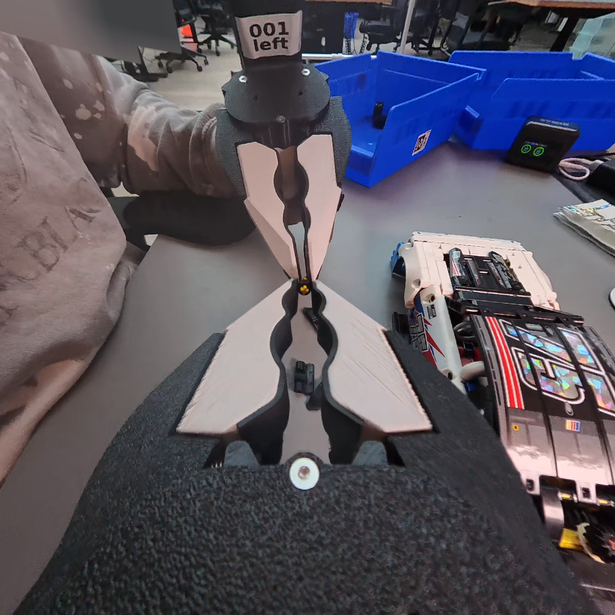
Tell which is farther away: the point at (240, 306) or the point at (33, 531).
the point at (240, 306)
What is the depth value of the booklet at (589, 223)? No need to be exact.
32 cm
What's the camera's distance to the point at (491, 343)? No need to be exact.
15 cm
Depth of the point at (369, 331) from the viewer? No need to be exact.
10 cm
